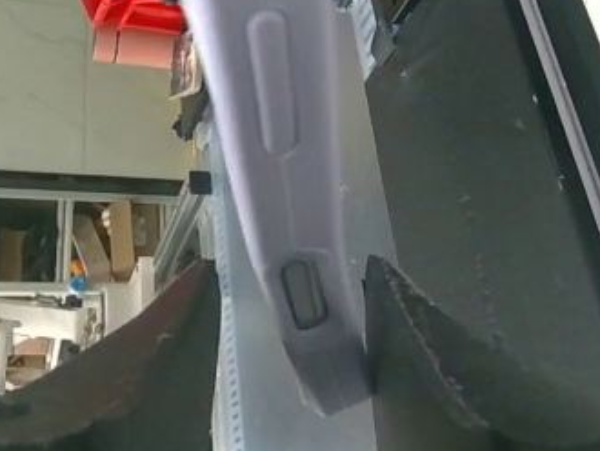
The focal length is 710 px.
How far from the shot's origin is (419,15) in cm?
37.8

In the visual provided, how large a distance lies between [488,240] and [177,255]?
2.248 ft

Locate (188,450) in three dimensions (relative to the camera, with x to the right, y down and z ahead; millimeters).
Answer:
(-14, 29, 93)

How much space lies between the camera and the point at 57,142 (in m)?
2.799

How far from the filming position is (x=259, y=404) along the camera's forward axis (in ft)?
2.025

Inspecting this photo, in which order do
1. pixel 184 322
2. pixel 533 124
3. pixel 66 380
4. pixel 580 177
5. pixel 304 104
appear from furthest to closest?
pixel 533 124, pixel 580 177, pixel 184 322, pixel 66 380, pixel 304 104

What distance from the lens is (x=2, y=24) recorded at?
284.8 cm

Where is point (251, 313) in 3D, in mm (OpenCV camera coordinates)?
(-44, 80, 652)

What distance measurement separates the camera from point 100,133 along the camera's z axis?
2.876 metres

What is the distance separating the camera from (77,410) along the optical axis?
0.244 feet

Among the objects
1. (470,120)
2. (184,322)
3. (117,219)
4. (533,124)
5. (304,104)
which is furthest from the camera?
(117,219)

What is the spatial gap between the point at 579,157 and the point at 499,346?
8.7 cm

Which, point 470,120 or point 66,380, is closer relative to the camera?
point 66,380

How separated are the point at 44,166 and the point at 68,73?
0.423 m

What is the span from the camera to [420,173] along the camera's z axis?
1.213 feet

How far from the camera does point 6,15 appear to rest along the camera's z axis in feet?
9.410

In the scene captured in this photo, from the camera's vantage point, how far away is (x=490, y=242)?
0.312 m

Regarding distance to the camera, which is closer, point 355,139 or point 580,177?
point 580,177

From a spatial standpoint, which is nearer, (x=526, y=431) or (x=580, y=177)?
(x=526, y=431)

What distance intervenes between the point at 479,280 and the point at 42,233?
274.7 cm

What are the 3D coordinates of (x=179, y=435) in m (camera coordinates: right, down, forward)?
(-0.015, 0.025, 0.087)

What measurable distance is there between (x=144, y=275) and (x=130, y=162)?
76.81 inches

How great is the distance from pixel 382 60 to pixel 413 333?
332 millimetres
